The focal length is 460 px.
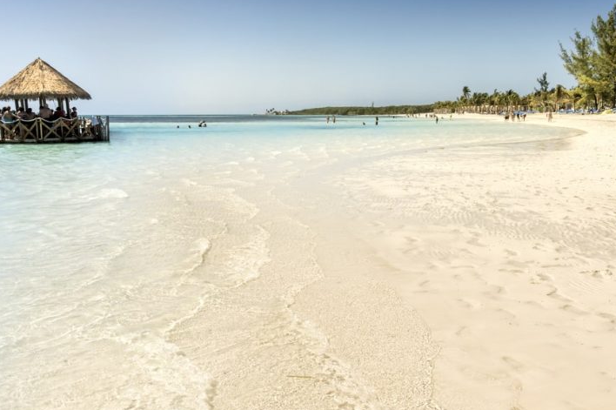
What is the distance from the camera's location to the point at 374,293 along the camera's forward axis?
4434 mm

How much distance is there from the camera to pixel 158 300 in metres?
4.63

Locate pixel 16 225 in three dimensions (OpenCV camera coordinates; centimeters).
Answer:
(-469, 31, 813)

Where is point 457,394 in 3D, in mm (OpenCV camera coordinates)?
(904, 1143, 2750)

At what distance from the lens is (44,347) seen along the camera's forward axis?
3.81 metres

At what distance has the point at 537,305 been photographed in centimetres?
386

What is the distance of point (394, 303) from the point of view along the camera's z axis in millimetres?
4174

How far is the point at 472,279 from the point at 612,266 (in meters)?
1.56

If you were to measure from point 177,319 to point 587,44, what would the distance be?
69.7 metres

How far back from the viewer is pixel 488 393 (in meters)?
2.74

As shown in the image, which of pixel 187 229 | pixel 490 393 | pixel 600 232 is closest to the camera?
pixel 490 393

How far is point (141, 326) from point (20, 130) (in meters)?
33.3

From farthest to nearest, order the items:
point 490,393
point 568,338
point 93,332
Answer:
point 93,332 → point 568,338 → point 490,393

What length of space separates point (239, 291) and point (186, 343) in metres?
1.09

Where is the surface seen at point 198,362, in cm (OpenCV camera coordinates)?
(-75, 110, 339)

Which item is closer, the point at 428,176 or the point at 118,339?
the point at 118,339

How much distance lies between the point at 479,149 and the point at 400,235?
51.1ft

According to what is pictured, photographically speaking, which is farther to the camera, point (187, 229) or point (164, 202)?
point (164, 202)

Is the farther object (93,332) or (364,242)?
(364,242)

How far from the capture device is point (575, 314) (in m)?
3.62

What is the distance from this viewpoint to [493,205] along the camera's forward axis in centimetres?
791

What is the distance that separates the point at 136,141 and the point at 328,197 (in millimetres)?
29205

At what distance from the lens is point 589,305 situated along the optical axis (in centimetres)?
376
